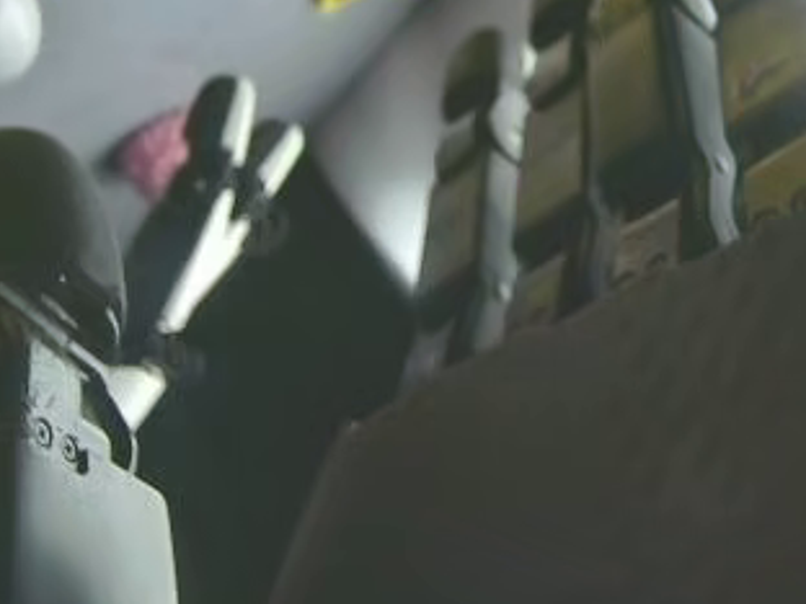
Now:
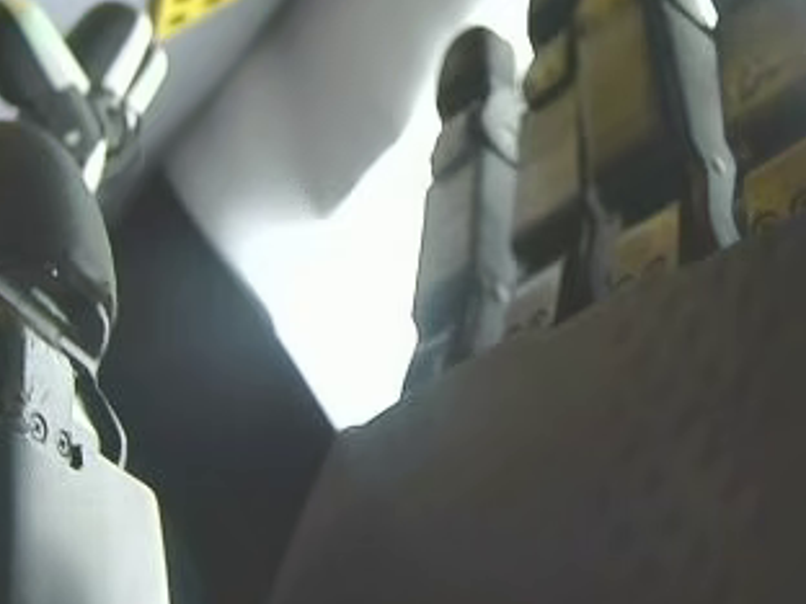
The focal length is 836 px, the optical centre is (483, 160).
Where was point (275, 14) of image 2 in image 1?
out of view
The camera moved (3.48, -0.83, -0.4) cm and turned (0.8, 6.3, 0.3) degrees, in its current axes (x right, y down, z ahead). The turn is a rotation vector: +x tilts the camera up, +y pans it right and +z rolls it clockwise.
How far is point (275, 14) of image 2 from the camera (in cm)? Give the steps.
In image 1: out of view, so can't triangulate
Depth ~ 49.5 cm
